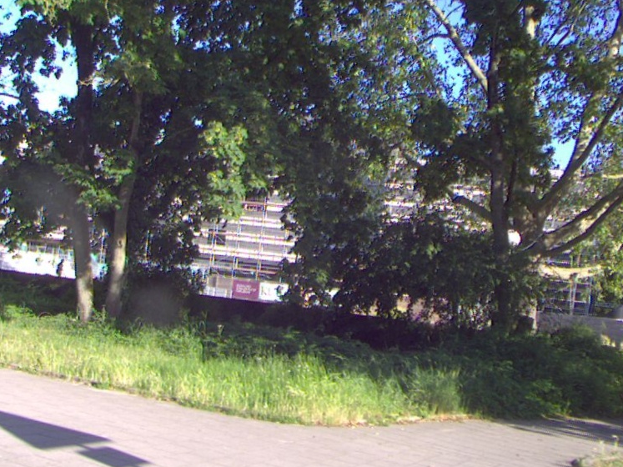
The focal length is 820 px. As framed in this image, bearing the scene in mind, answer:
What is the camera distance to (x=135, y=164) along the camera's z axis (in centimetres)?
1593

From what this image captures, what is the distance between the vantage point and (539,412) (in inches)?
487

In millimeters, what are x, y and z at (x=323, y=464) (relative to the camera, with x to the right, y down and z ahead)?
(106, 1985, 7226)

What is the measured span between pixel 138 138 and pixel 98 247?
125 inches

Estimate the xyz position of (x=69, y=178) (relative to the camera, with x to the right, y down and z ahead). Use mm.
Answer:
(-4759, -1030, 16084)

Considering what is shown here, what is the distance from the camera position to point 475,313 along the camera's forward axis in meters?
17.4

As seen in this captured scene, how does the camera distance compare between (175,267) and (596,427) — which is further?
(175,267)

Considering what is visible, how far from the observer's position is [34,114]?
21.1 meters

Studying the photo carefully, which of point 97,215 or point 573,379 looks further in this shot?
point 97,215

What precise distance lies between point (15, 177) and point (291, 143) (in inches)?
293

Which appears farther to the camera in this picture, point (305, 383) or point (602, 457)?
point (305, 383)

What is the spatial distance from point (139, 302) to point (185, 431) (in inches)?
452

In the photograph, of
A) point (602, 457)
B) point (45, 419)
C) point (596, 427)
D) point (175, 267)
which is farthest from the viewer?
point (175, 267)

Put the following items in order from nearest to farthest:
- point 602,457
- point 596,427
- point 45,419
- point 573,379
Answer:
point 45,419
point 602,457
point 596,427
point 573,379

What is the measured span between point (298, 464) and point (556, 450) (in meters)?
3.86

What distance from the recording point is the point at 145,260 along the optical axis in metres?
19.8

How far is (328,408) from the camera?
32.1ft

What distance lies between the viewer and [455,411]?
1137 cm

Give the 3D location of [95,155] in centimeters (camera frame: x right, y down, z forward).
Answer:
(-527, -181, 2001)

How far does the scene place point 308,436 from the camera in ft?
27.8

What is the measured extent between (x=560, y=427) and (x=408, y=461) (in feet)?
15.5

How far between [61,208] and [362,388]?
31.7 feet

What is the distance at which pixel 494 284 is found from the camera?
16233mm
